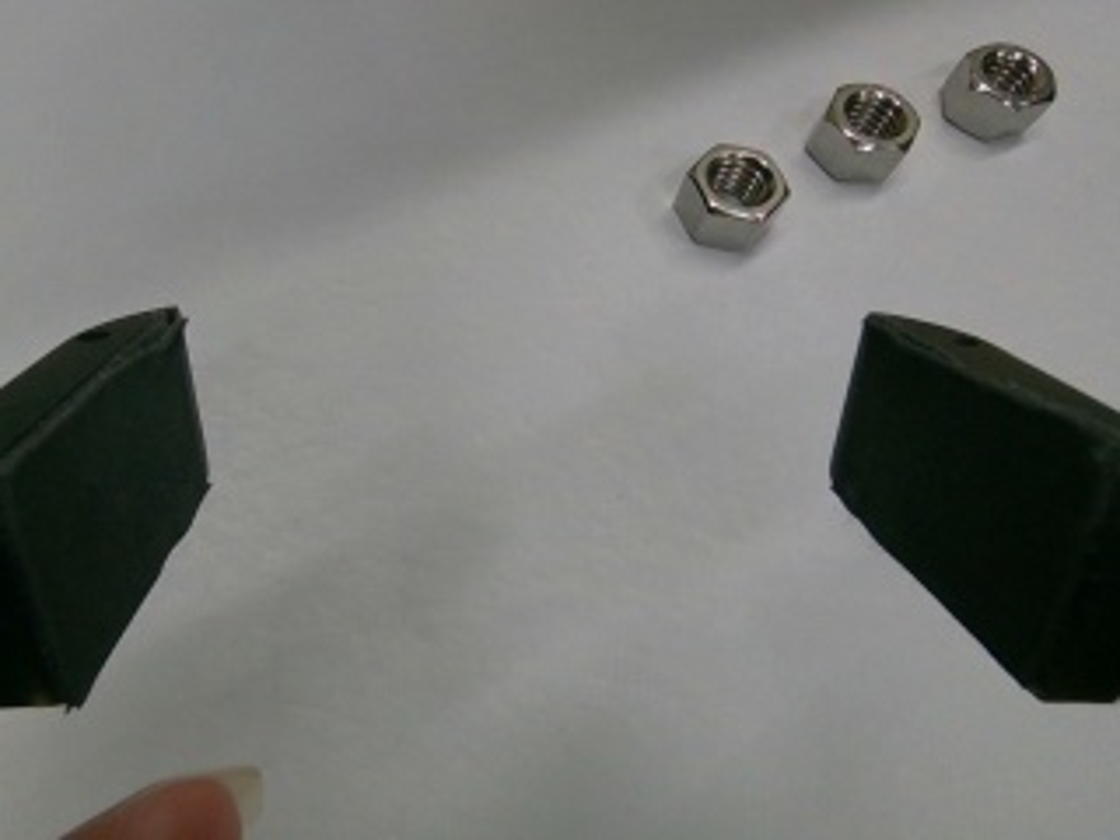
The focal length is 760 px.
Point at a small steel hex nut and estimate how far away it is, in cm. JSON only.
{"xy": [859, 145], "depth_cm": 17.7}
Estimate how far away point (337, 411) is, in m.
0.156
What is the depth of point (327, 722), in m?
0.132
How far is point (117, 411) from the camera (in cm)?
7.9
